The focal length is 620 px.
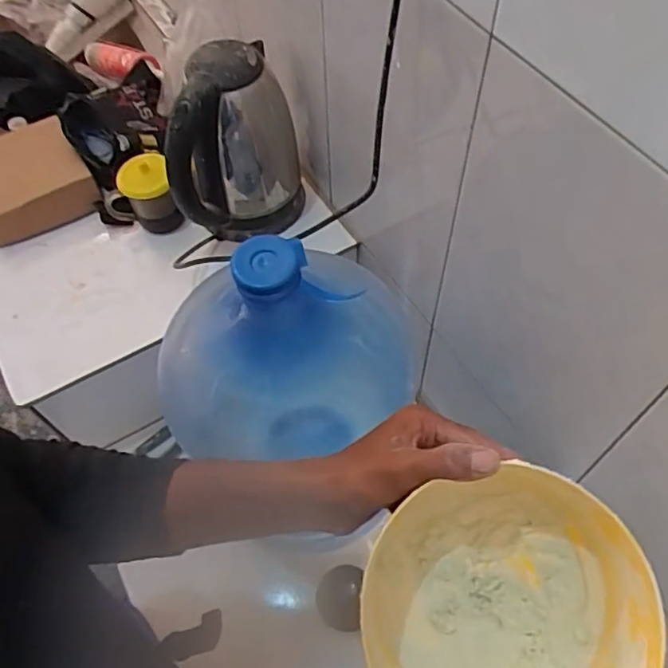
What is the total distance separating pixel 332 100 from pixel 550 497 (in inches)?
24.84

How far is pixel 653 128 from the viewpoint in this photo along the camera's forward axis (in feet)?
1.366

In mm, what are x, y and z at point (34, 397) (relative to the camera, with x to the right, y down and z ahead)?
(-370, 78, 764)

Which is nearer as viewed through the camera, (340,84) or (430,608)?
(430,608)

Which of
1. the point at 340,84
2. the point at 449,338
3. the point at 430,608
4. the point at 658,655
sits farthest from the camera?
the point at 340,84

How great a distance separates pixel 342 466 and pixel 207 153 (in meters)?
0.500

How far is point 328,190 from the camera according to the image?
0.938 meters

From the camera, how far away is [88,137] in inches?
38.10

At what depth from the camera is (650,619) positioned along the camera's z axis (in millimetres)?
363

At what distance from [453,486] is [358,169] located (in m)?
0.609

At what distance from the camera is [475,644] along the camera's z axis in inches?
16.94

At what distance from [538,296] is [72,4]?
1.145 meters

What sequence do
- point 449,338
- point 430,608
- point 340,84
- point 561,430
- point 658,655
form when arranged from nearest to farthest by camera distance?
point 658,655, point 430,608, point 561,430, point 449,338, point 340,84

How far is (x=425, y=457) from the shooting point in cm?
37.4

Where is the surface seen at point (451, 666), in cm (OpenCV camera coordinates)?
(8.2, 23.1, 42.9)

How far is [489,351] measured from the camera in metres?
0.689

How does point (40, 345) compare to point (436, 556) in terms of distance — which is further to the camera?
point (40, 345)

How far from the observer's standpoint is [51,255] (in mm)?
904

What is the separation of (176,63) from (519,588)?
0.926 m

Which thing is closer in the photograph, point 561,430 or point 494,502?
point 494,502

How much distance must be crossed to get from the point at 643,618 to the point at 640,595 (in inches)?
0.52

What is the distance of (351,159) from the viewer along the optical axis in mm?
937

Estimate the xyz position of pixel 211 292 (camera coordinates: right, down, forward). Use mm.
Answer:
(-128, -44, 648)
